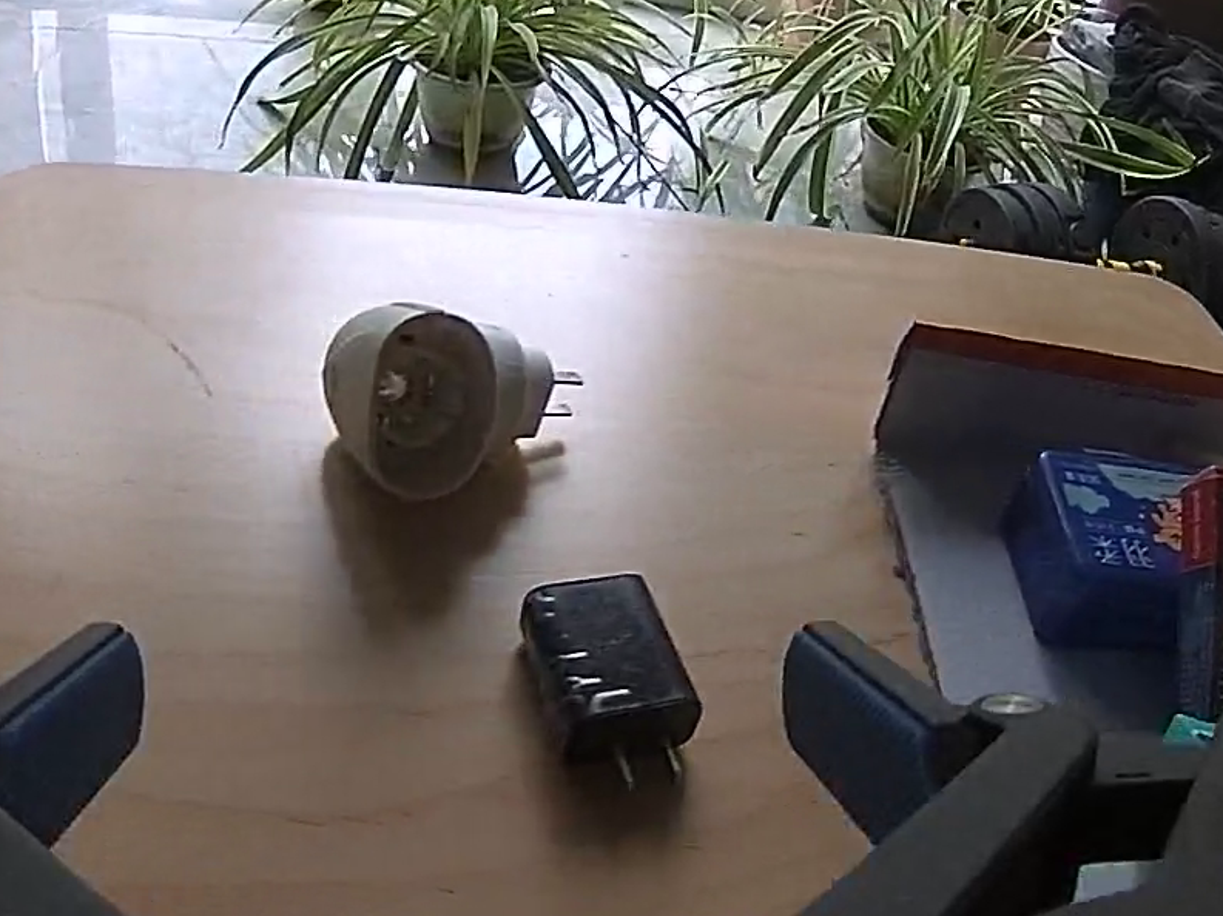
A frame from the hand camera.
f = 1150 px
<question>If the white round plug adapter shifted slightly left in the frame, would the horizontal distance between the white round plug adapter and the black charger shrink?
(A) no
(B) yes</question>
<answer>A</answer>
<question>Consider two statements: the white round plug adapter is to the right of the black charger, and the white round plug adapter is to the left of the black charger. Which statement holds, the first claim or the second claim?
(A) the first claim
(B) the second claim</question>
<answer>B</answer>
<question>In a list sorted by increasing x-coordinate, would an object exactly at the image centre come after or before the blue pack?
(A) after
(B) before</question>
<answer>B</answer>
